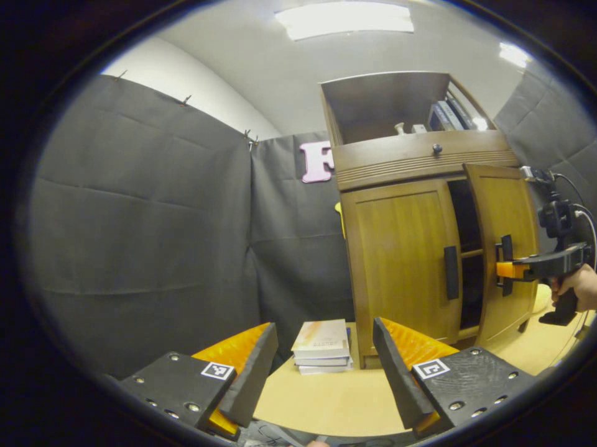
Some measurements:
Estimate the distance between the camera and the spot at pixel column 374, row 103. Give it in mm. -> 809mm
Which is further off, the spot at pixel column 461, row 191 or the spot at pixel column 290, row 188? -> the spot at pixel column 290, row 188
What's the range from the camera to the small knob at pixel column 436, row 149 (mm)? -> 434mm
